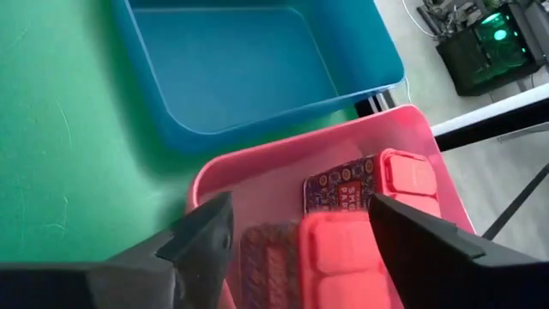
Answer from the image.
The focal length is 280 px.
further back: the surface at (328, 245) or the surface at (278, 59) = the surface at (278, 59)
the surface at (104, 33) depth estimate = 16.9 centimeters
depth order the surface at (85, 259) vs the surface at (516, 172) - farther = the surface at (516, 172)
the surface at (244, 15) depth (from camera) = 22.0 centimeters
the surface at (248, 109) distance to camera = 20.3 centimeters
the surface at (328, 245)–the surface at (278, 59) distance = 16.3 centimeters
